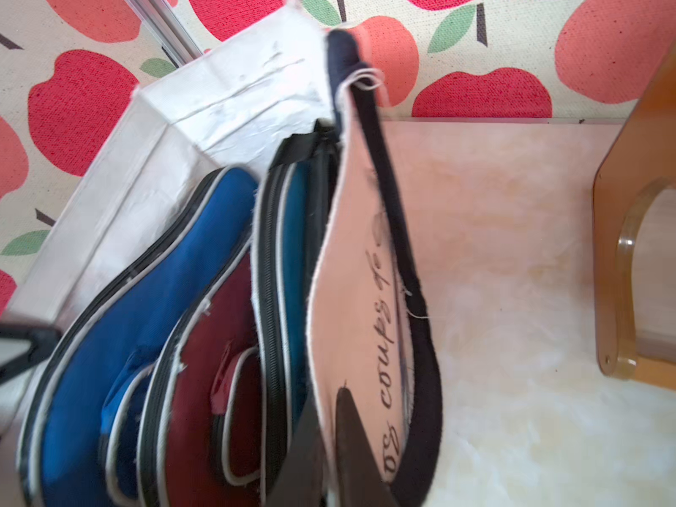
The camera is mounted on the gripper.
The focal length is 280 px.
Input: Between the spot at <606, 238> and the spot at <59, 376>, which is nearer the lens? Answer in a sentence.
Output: The closer one is the spot at <59, 376>.
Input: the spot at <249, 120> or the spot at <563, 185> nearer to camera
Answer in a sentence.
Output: The spot at <249, 120> is closest.
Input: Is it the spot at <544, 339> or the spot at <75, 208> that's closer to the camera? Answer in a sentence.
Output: The spot at <75, 208> is the nearer one.
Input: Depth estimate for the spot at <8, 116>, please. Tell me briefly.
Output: About 356 mm.
